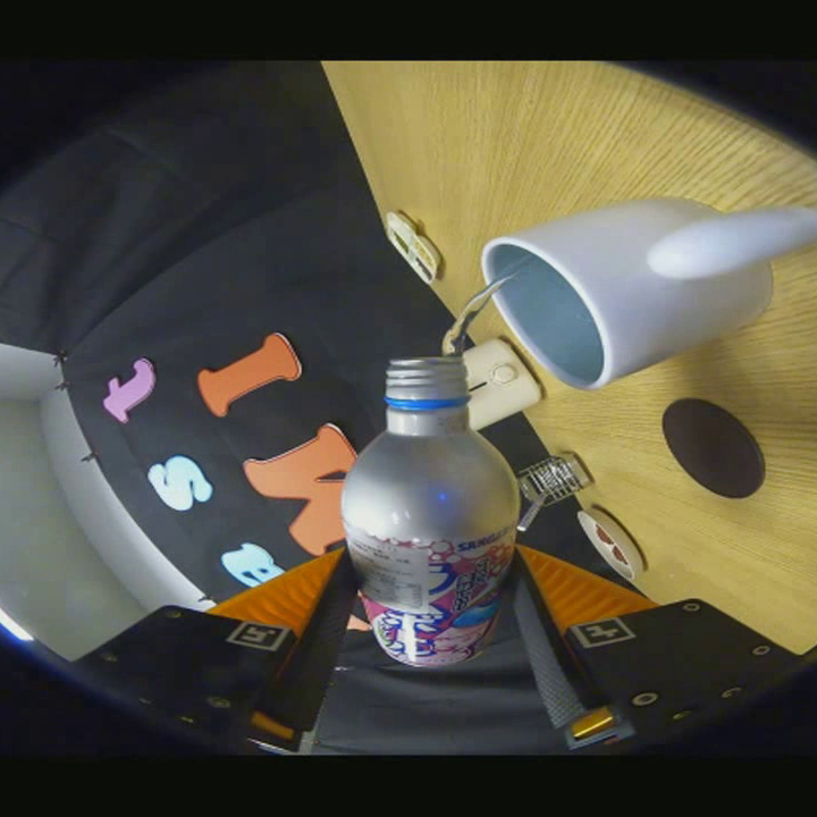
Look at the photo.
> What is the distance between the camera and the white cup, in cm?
8.1
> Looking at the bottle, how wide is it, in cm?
5.7
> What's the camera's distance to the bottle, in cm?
10.4
